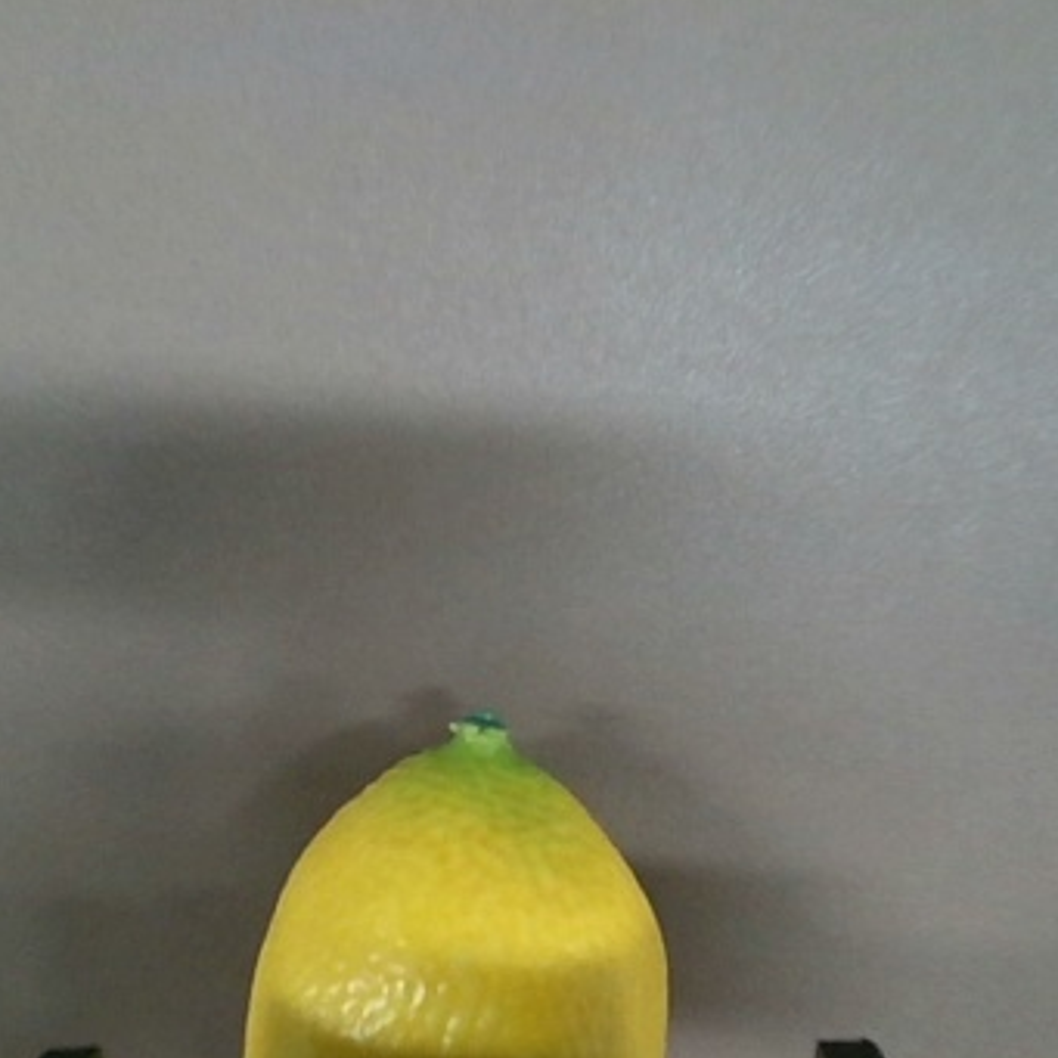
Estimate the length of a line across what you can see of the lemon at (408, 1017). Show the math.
Real size ≈ 5.9 cm
Opposite edges: (253, 999), (666, 1047)
Size in the image = √((666 - 253)² + (1047 - 999)²) = 416 px
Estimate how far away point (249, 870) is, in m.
0.209
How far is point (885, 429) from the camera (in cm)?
19.6
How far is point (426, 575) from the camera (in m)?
0.200
